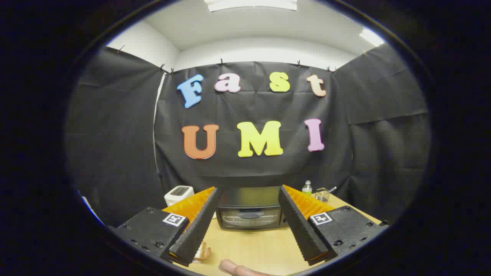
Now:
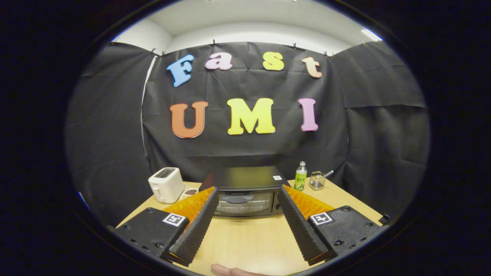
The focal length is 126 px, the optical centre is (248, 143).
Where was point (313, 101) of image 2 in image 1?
[318, 121]
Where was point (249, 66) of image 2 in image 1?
[257, 89]
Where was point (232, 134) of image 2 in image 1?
[242, 156]
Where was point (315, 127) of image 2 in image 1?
[321, 147]
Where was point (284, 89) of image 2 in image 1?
[291, 110]
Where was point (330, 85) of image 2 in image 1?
[334, 103]
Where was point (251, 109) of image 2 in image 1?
[259, 132]
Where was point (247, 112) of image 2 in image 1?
[256, 135]
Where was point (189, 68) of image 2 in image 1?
[199, 89]
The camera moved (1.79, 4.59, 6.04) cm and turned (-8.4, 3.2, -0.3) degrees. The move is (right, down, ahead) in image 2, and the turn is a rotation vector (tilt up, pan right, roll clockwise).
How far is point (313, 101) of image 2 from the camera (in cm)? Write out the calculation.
Same point in image 1: (318, 121)
Lens distortion: too large to triangulate
Depth ~ 91.2 cm
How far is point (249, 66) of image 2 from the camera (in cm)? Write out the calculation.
Same point in image 1: (257, 89)
Lens distortion: too large to triangulate
Depth ~ 90.8 cm
